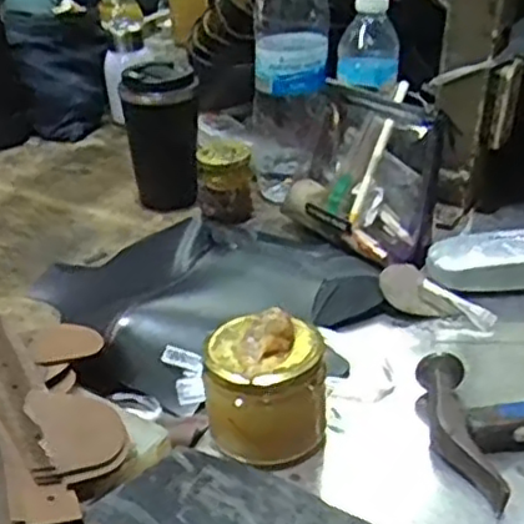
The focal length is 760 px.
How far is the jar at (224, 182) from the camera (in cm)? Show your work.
Edge pixels: (225, 139), (227, 224)
Physical size ≈ 9.5 cm
Apparent size = √((227 − 225)² + (224 − 139)²) = 85 px
Distance from the camera = focal length × physical size ÷ apparent size = 760 × 9.5 ÷ 85 = 84.9 cm
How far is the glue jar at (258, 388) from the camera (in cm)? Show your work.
Edge pixels: (274, 308), (274, 468)
Physical size ≈ 11.2 cm
Apparent size = 468 − 308 = 160 px
Distance from the camera = focal length × physical size ÷ apparent size = 760 × 11.2 ÷ 160 = 53.2 cm
